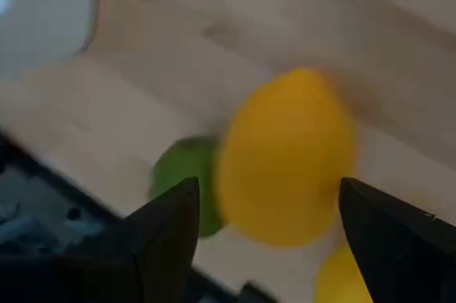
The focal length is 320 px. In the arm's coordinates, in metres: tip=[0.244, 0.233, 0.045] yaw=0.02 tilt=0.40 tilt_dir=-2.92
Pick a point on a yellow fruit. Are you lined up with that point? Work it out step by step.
Yellow fruit: pixel (286, 154)
Going straight down, the gripper lands at: (283, 174)
Error right in the picture ≈ 0.001 m
Error up in the picture ≈ 0.008 m
Picture right, in the arm's axes = (cos(yaw), sin(yaw)) = (cos(0.02), sin(0.02)) = (1.000, 0.020)
Picture up, in the arm's axes = (-sin(yaw), cos(yaw)) = (-0.020, 1.000)
Move = error right × picture right + error up × picture up = 0.001 × (1.000, 0.020) + 0.008 × (-0.020, 1.000) = (0.001, 0.008) m
Target = tip + move = (0.244, 0.233) + (0.001, 0.008) = (0.245, 0.241) m
Length of the move = √(0.001² + 0.008²) = 0.008 m
Lined up (within 0.02 m)? 0.008 < 0.02, so yes
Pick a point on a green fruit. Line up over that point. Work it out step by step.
Green fruit: pixel (185, 162)
Going straight down, the gripper lands at: (283, 174)
Error right in the picture ≈ -0.053 m
Error up in the picture ≈ -0.015 m, ignoring height (the point only appears above the landing spot because of the viewpoint)
Picture right, in the arm's axes = (cos(yaw), sin(yaw)) = (cos(0.02), sin(0.02)) = (1.000, 0.020)
Picture up, in the arm's axes = (-sin(yaw), cos(yaw)) = (-0.020, 1.000)
Move = error right × picture right + error up × picture up = -0.053 × (1.000, 0.020) + (-0.015) × (-0.020, 1.000) = (-0.053, -0.016) m
Target = tip + move = (0.244, 0.233) + (-0.053, -0.016) = (0.191, 0.217) m
Length of the move = √((-0.053)² + (-0.016)²) = 0.055 m
Lined up already (within 0.02 m)? 0.055 ≥ 0.02, so no
